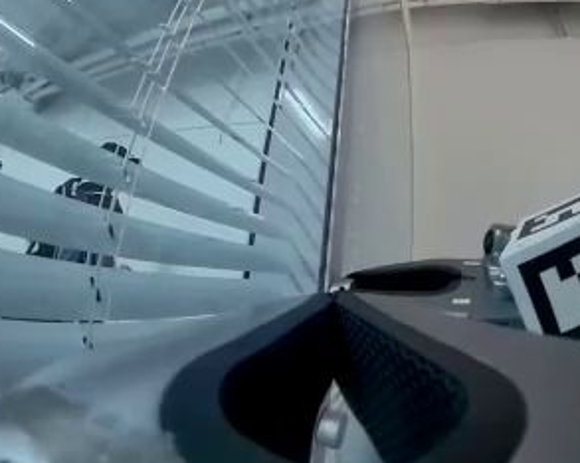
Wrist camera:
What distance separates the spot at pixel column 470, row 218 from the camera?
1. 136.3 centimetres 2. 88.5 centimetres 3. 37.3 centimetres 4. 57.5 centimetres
1. 136.3 centimetres
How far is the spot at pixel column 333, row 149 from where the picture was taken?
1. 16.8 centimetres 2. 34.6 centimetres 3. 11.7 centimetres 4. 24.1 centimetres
4. 24.1 centimetres
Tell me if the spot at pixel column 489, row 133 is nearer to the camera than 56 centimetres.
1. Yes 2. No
2. No
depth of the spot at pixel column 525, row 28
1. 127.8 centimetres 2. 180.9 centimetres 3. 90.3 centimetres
1. 127.8 centimetres
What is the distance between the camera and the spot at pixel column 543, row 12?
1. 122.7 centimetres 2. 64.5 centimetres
1. 122.7 centimetres
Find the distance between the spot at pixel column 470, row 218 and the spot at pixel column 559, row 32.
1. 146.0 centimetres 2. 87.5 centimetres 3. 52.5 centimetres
1. 146.0 centimetres
